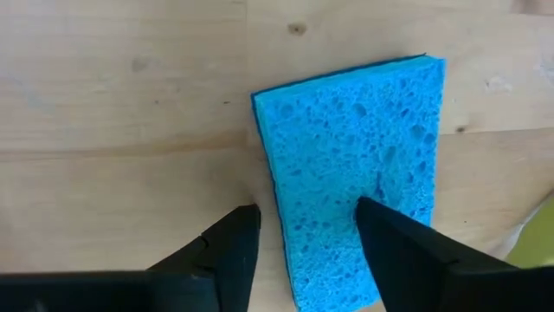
camera to pixel x=263, y=67 distance pls
Roughly is fine. -> 8cm
Of pixel x=401, y=193 and pixel x=147, y=133, is the latter farther from the camera? -> no
I'm trying to tell which is farther from the camera, pixel x=15, y=93 or pixel x=280, y=277. -> pixel x=280, y=277
What's the depth of pixel x=343, y=34 in this frame? Roughly is fine. -> 8cm
Can you measure pixel x=411, y=126 to pixel x=15, y=93? Roughly is fine. -> 11cm
Find the depth of pixel x=411, y=126. Roughly is fine. -> 9cm
How far is pixel x=401, y=193 located from pixel x=147, y=133? Roughly is fine. -> 9cm
Length of the straight line joining pixel x=280, y=277 and pixel x=263, y=67? Roughly is fine. -> 9cm
